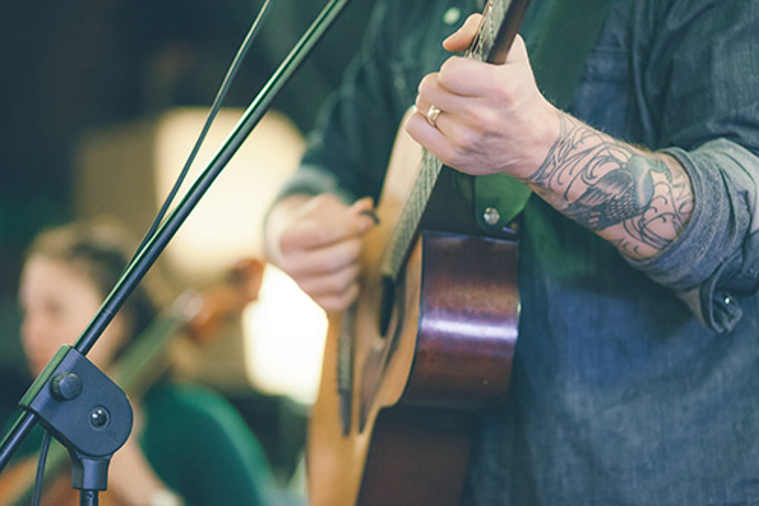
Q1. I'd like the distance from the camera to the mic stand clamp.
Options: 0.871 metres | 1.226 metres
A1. 0.871 metres

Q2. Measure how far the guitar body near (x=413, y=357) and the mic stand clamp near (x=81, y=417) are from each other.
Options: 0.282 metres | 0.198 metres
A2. 0.282 metres

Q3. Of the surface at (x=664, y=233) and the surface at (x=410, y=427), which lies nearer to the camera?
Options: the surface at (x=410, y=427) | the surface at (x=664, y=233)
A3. the surface at (x=664, y=233)

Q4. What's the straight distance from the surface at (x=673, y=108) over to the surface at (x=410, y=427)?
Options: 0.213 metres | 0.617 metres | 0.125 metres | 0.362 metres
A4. 0.362 metres

